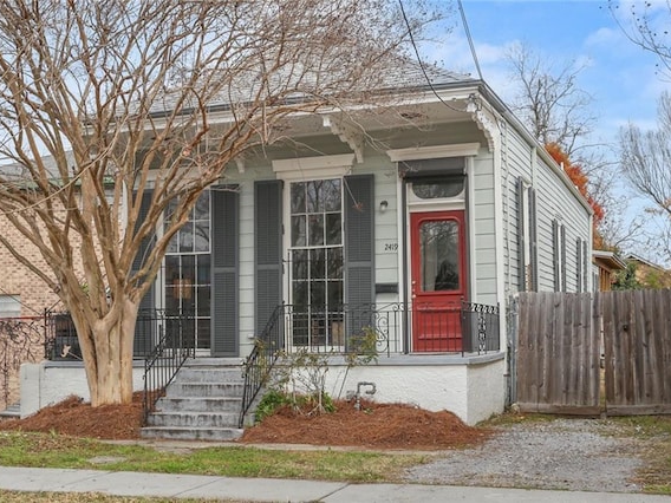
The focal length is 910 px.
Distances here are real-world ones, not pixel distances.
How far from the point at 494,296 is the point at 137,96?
230 inches

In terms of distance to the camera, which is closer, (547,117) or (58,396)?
(58,396)

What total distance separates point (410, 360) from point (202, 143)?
14.3 ft

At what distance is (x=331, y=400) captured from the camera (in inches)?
464

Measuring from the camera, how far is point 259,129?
11293 millimetres

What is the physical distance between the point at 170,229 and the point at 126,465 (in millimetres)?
3612

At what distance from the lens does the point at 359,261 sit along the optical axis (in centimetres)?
1387

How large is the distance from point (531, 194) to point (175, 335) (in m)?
6.37

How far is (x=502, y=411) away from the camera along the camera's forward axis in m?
13.6

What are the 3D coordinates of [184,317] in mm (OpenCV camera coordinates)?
(-2422, 1054, 14532)

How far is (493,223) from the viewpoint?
13336 millimetres

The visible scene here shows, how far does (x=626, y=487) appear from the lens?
302 inches

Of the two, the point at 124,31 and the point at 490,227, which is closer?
the point at 124,31

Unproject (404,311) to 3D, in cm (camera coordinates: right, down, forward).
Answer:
(95, 82, 1251)

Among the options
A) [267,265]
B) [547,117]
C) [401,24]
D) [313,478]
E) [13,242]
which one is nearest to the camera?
[313,478]

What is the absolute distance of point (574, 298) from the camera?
44.7 feet

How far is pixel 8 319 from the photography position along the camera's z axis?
18.7 metres

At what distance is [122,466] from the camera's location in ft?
29.3

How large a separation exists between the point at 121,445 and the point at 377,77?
563cm

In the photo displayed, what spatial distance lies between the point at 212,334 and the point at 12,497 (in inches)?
282

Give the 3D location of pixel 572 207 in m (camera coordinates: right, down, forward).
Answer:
(5.53, -1.03, 21.21)

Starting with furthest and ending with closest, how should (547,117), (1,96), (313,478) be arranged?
(547,117), (1,96), (313,478)
